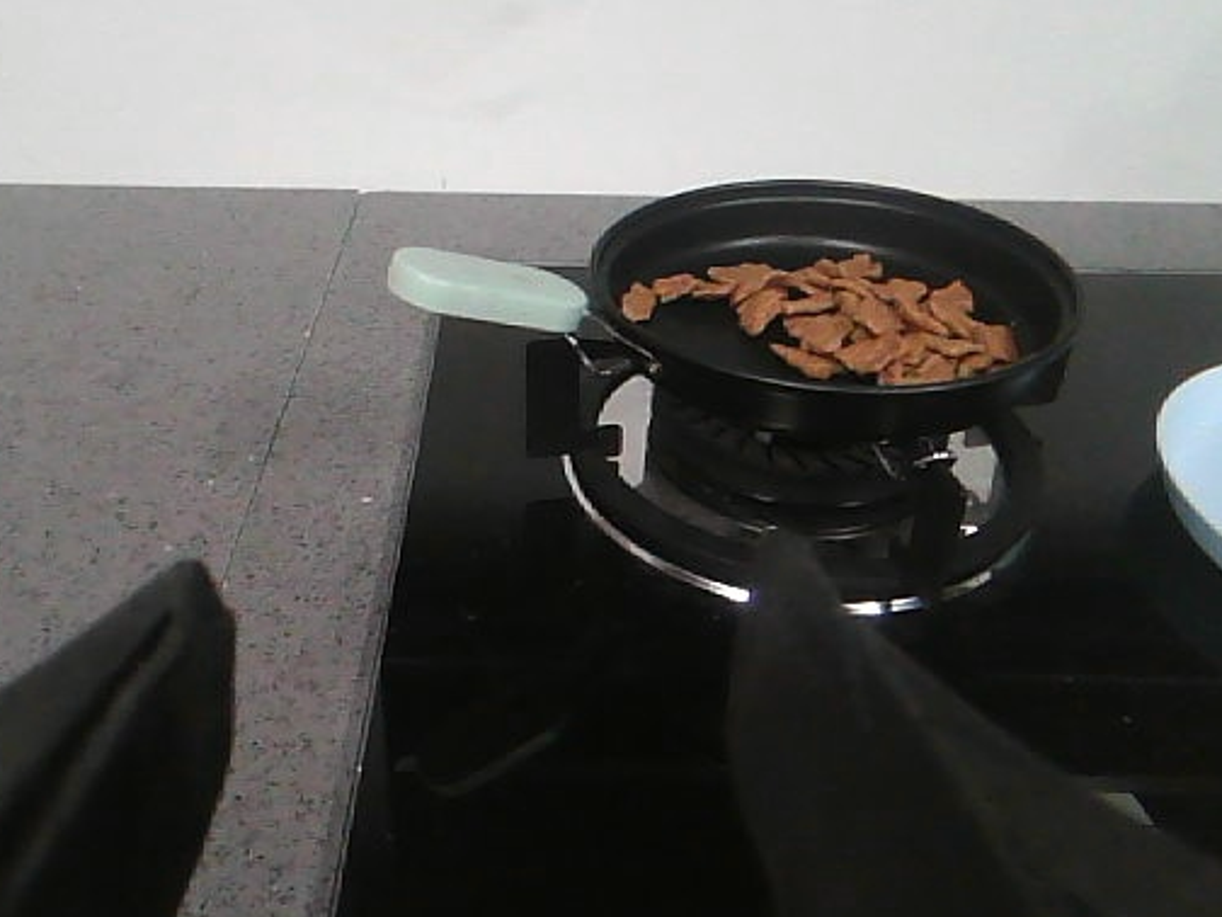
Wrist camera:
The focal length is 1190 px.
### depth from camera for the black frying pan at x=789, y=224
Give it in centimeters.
about 48.2 cm

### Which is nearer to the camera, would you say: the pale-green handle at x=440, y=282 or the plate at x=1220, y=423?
the pale-green handle

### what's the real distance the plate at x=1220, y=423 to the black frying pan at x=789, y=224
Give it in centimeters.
about 18.2 cm

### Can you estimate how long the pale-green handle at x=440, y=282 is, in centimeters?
about 6.2 cm

